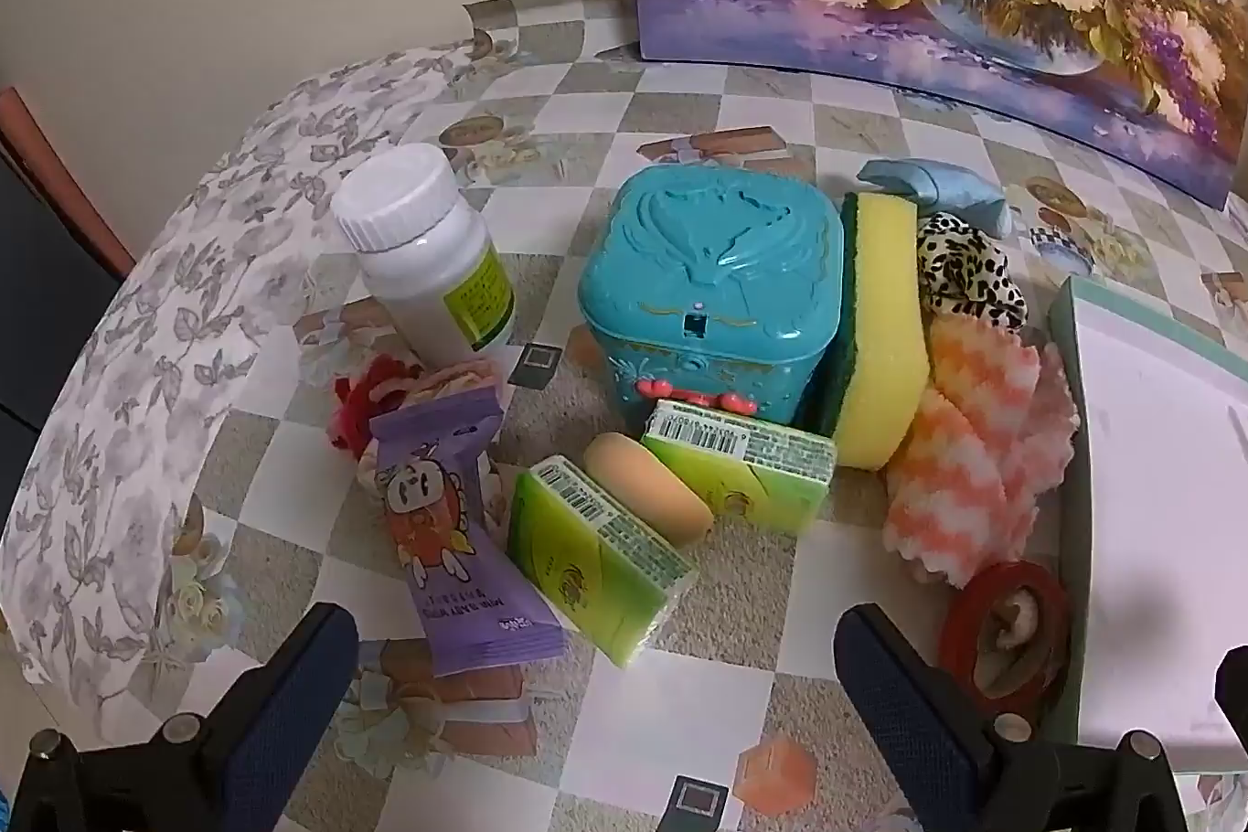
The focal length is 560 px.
Operator: Suppose I mirror this picture across its horizontal axis. Would the white screw-cap bottle located at [425, 250] then appear on the right or left?
Robot: Left.
Operator: Horizontally speaking, is the white screw-cap bottle located at [425, 250] between the black-and-white spotted scrunchie and the left edge of the image?
Robot: Yes.
Operator: Trimming one side off the image so that the orange-and-white fluffy cloth located at [989, 440] stays in, which side goes, the left or right?
Robot: Left.
Operator: Suppose a robot must pull the red tape roll, not push it, so it lines up with the image centre. Which side of the red tape roll should the gripper hold, left or right?
Robot: Left.
Operator: If the black-and-white spotted scrunchie slid steadily rightward across the picture while the purple wet-wipe packet located at [482, 613] stayed put, would their side-to-side gap shrink at first?
Robot: No.
Operator: If this image loads line by line from the bottom up, which of the red tape roll or the white screw-cap bottle located at [425, 250] appears on screen first?
Robot: The red tape roll.
